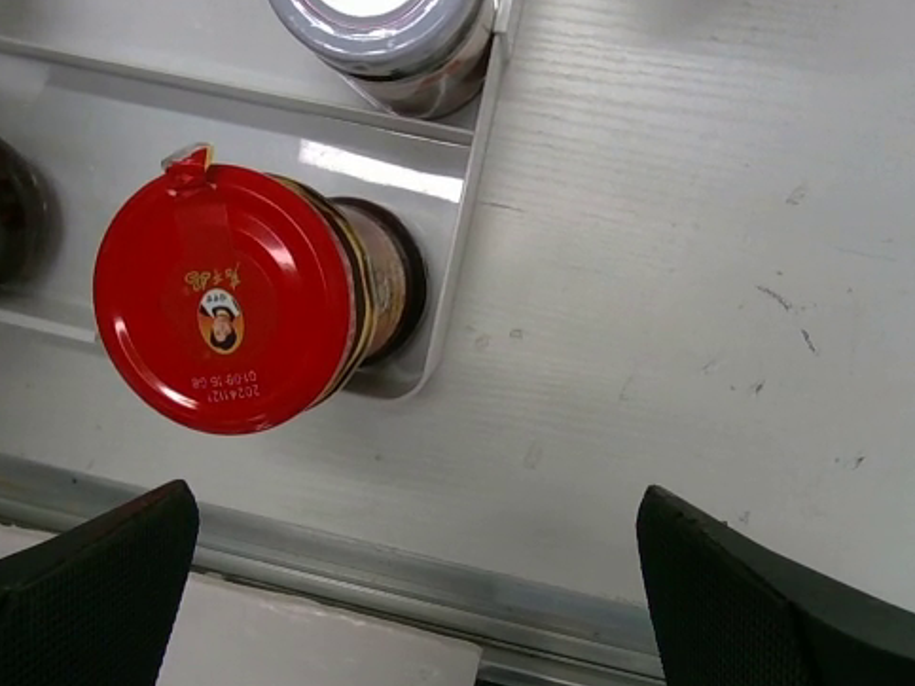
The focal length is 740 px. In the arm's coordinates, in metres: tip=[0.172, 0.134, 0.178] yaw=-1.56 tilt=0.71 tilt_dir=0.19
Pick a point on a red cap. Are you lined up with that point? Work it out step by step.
Red cap: pixel (224, 283)
Where the gripper would land if lowered straight down: (493, 382)
Gap right in the image ≈ -0.050 m
Gap up in the image ≈ 0.043 m
Image right, in the arm's axes = (cos(yaw), sin(yaw)) = (cos(-1.56), sin(-1.56)) = (0.011, -1.000)
Image up, in the arm's axes = (-sin(yaw), cos(yaw)) = (1.000, 0.011)
Move = gap right · image right + gap up · image up = -0.050 · (0.011, -1.000) + 0.043 · (1.000, 0.011) = (0.042, 0.050) m
New position = tip + move = (0.172, 0.134) + (0.042, 0.050) = (0.214, 0.184) m
Distance to move = √(0.042² + 0.050²) = 0.065 m
Lined up (within 0.02 m)? 0.065 ≥ 0.02, so no
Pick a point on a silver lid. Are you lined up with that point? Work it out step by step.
Silver lid: pixel (379, 14)
Where the gripper would land if lowered straight down: (493, 382)
Gap right in the image ≈ -0.023 m
Gap up in the image ≈ 0.112 m
Image right, in the arm's axes = (cos(yaw), sin(yaw)) = (cos(-1.56), sin(-1.56)) = (0.011, -1.000)
Image up, in the arm's axes = (-sin(yaw), cos(yaw)) = (1.000, 0.011)
Move = gap right · image right + gap up · image up = -0.023 · (0.011, -1.000) + 0.112 · (1.000, 0.011) = (0.112, 0.024) m
New position = tip + move = (0.172, 0.134) + (0.112, 0.024) = (0.284, 0.158) m
Distance to move = √(0.112² + 0.024²) = 0.115 m
Lined up (within 0.02 m)? 0.115 ≥ 0.02, so no
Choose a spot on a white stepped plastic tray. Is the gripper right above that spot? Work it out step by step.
White stepped plastic tray: pixel (107, 61)
Where the gripper would land if lowered straight down: (493, 382)
Gap right in the image ≈ -0.160 m
Gap up in the image ≈ 0.129 m
Image right, in the arm's axes = (cos(yaw), sin(yaw)) = (cos(-1.56), sin(-1.56)) = (0.011, -1.000)
Image up, in the arm's axes = (-sin(yaw), cos(yaw)) = (1.000, 0.011)
Move = gap right · image right + gap up · image up = -0.160 · (0.011, -1.000) + 0.129 · (1.000, 0.011) = (0.127, 0.161) m
New position = tip + move = (0.172, 0.134) + (0.127, 0.161) = (0.299, 0.295) m
Distance to move = √(0.127² + 0.161²) = 0.205 m
Lined up (within 0.02 m)? 0.205 ≥ 0.02, so no
